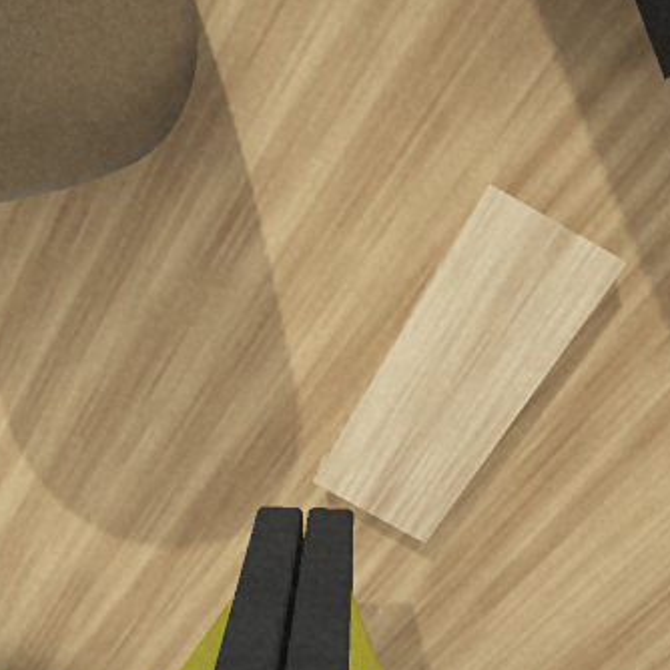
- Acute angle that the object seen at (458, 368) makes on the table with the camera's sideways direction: 62°
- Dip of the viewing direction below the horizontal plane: 72°
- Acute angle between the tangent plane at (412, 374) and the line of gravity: 90°
